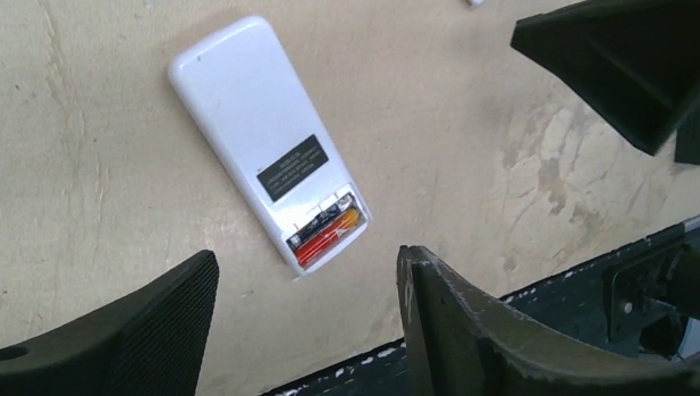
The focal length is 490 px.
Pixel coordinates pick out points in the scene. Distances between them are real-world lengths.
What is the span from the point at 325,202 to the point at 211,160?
63mm

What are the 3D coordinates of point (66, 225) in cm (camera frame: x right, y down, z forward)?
(-12.7, 1.2, 21.5)

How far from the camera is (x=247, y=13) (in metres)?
0.24

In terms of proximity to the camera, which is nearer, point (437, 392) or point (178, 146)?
point (437, 392)

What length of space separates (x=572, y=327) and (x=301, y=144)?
306mm

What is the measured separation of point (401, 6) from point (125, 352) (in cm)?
25.0

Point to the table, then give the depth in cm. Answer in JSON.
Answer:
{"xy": [22, 180], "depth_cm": 20.3}

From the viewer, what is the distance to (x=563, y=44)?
20.7cm

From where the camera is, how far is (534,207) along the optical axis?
0.37m

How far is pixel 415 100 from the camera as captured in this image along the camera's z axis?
0.30 metres

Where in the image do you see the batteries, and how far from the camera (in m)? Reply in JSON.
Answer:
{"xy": [326, 235], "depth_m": 0.270}

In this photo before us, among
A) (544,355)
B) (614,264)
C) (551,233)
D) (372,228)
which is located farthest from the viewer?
(614,264)

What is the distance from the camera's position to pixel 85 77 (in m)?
0.21

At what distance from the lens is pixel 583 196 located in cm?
40.2

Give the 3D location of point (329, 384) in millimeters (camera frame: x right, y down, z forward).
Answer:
(-13, 114, 305)

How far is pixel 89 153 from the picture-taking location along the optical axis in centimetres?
21.4

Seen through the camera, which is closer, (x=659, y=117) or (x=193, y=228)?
(x=659, y=117)

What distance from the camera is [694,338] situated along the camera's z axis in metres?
0.49

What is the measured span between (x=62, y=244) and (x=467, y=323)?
0.647 ft

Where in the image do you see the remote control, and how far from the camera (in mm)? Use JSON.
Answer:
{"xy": [249, 124], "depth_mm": 230}
